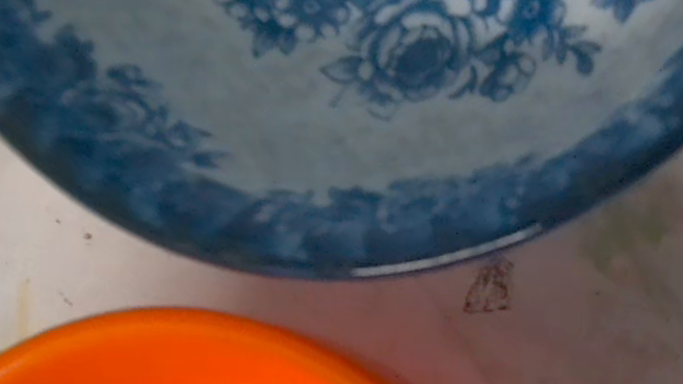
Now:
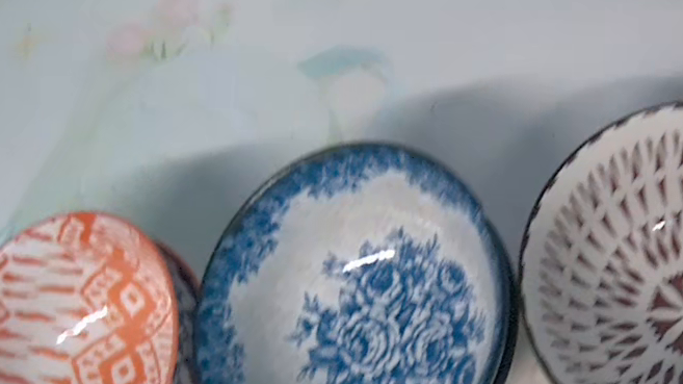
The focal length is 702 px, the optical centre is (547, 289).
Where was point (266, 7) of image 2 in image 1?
out of view
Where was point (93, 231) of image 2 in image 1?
out of view
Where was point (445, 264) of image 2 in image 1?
out of view
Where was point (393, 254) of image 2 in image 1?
out of view
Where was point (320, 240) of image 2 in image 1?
out of view
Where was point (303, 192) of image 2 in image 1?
out of view
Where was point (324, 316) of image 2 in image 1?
out of view
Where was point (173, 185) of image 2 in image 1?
out of view
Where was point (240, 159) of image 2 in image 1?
out of view
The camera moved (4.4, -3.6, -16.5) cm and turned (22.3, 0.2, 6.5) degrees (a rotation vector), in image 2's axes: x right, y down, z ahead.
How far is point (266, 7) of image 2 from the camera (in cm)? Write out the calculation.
In image 1: out of view, so can't triangulate
Estimated depth ≈ 39.8 cm
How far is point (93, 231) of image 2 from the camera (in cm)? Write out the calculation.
In image 1: out of view, so can't triangulate
Estimated depth ≈ 28.9 cm
